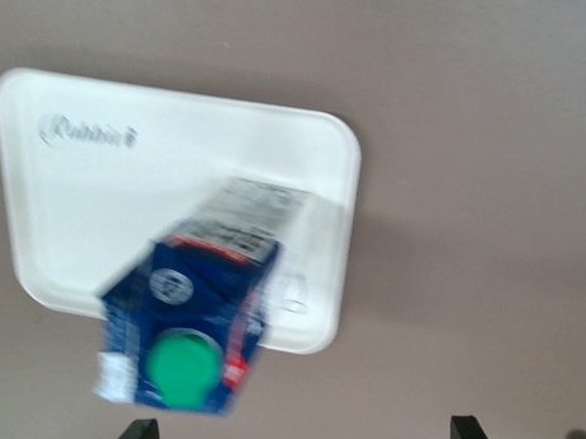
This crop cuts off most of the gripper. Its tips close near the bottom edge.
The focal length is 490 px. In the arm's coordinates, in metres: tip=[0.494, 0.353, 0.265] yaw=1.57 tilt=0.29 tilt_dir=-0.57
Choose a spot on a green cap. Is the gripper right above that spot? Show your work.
Green cap: pixel (184, 364)
Spot straight below the gripper: (371, 206)
Error right in the picture ≈ -0.072 m
Error up in the picture ≈ -0.021 m
Picture right, in the arm's axes = (cos(yaw), sin(yaw)) = (cos(1.57), sin(1.57)) = (0.001, 1.000)
Picture up, in the arm's axes = (-sin(yaw), cos(yaw)) = (-1.000, 0.001)
Move = error right · picture right + error up · picture up = -0.072 · (0.001, 1.000) + (-0.021) · (-1.000, 0.001) = (0.021, -0.072) m
Goal = tip + move = (0.494, 0.353) + (0.021, -0.072) = (0.515, 0.281) m
Distance to move = √(0.021² + (-0.072)²) = 0.075 m
Lined up (within 0.02 m)? 0.075 ≥ 0.02, so no
